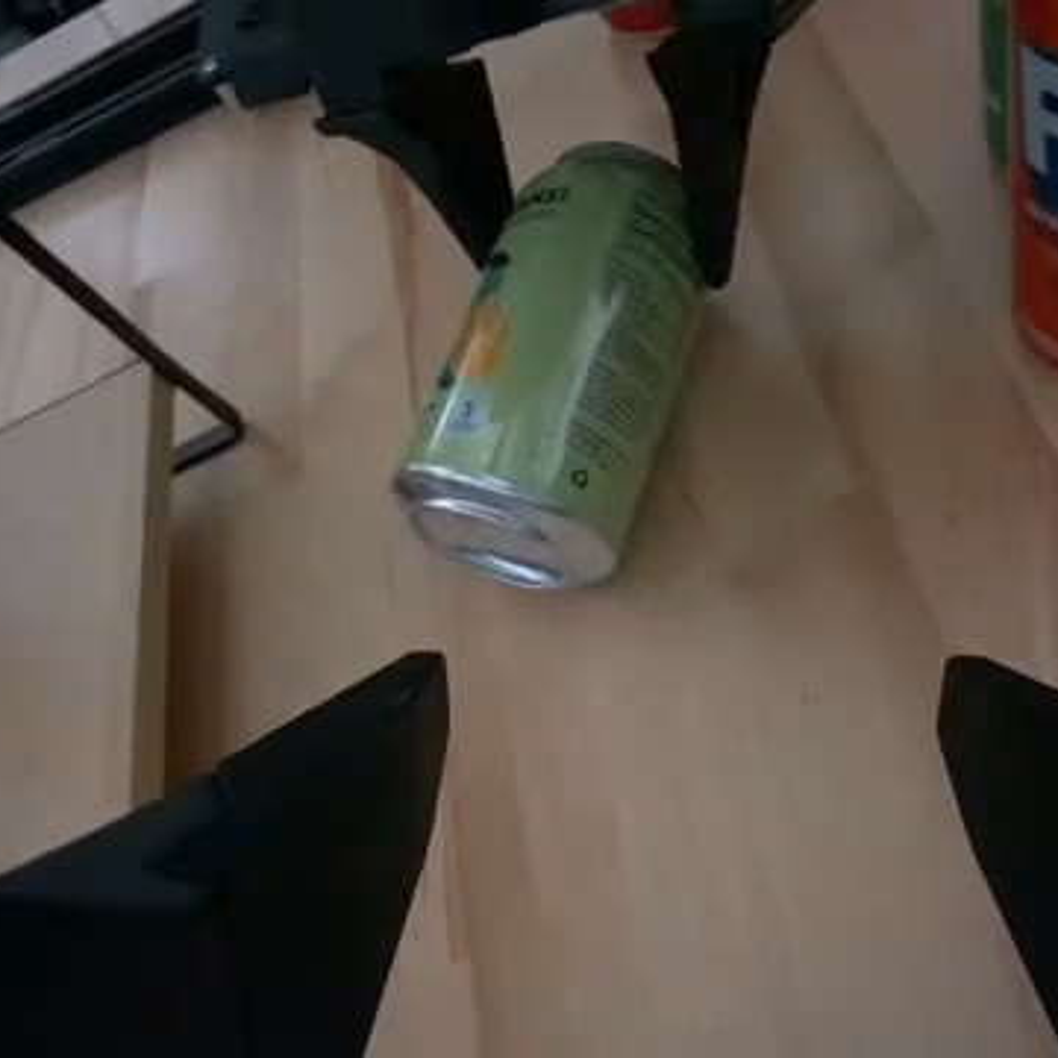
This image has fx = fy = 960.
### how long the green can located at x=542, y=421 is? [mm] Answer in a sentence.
End to end, the green can located at x=542, y=421 spans about 124 mm.

